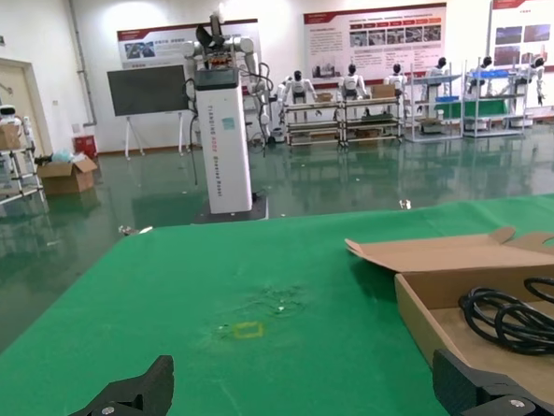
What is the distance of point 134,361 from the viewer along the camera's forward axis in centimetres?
45.4

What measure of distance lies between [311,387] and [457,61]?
23.512ft

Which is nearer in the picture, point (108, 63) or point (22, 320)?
point (22, 320)

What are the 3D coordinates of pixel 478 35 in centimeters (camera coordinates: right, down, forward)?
(344.9, -293.8, 620.3)

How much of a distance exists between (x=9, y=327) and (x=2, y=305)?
0.318 metres

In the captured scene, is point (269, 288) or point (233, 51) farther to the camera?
point (233, 51)

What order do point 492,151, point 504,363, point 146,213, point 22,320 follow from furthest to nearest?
point 492,151
point 146,213
point 22,320
point 504,363

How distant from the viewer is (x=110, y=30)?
6263 mm

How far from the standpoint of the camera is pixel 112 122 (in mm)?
6674

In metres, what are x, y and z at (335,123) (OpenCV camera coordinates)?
(0.922, -1.319, 5.751)

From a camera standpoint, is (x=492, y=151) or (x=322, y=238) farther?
(x=492, y=151)

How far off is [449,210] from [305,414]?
0.659 m

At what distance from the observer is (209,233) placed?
825mm

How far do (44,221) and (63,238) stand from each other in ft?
2.175

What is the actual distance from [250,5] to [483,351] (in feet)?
22.318

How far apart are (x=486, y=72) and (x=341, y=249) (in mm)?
6112

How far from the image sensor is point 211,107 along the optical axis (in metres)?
2.659

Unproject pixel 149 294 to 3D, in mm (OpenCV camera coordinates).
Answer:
(-211, 142, 602)

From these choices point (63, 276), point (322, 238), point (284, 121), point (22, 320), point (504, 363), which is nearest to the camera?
point (504, 363)

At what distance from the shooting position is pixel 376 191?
358.0 centimetres

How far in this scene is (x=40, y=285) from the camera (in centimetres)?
245.6

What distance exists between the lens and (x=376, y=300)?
53.3cm

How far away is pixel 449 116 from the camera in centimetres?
577.7
